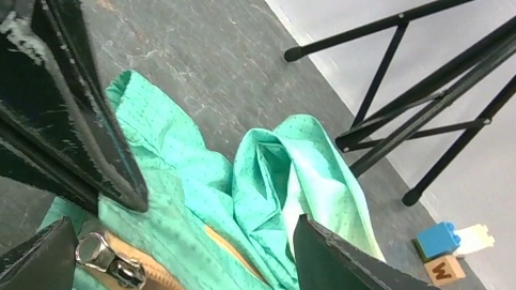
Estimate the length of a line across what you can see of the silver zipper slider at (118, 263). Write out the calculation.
True span ≈ 2.5 cm
Edge pixels: (78, 244), (146, 276)
Span in the image = √((146 - 78)² + (276 - 244)²) = 75 px
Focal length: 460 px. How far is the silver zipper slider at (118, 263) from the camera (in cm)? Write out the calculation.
Distance = focal length × true span / span in the image = 460 × 2.5 / 75 = 15.3 cm
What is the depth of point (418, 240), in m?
0.573
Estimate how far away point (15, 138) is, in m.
0.131
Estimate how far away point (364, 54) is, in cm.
68.1
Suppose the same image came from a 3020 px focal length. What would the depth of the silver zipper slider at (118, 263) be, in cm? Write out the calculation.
Distance = focal length × true span / span in the image = 3020 × 2.5 / 75 = 100.7 cm
